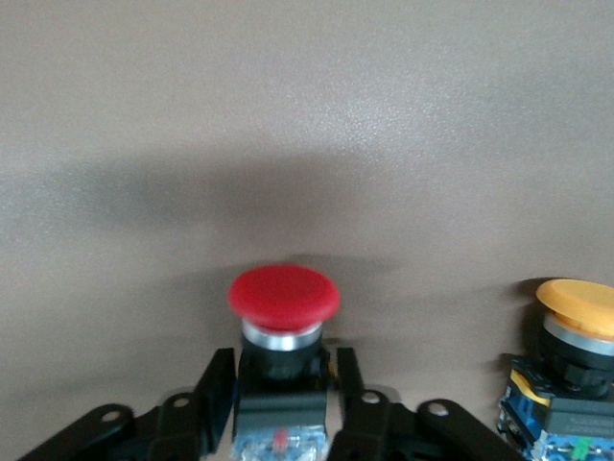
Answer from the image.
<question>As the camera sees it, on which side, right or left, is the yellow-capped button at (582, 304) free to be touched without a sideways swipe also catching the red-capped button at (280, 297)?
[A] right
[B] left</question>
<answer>[A] right</answer>
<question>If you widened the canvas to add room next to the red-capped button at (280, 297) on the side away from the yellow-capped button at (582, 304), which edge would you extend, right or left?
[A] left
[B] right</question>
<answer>[A] left</answer>
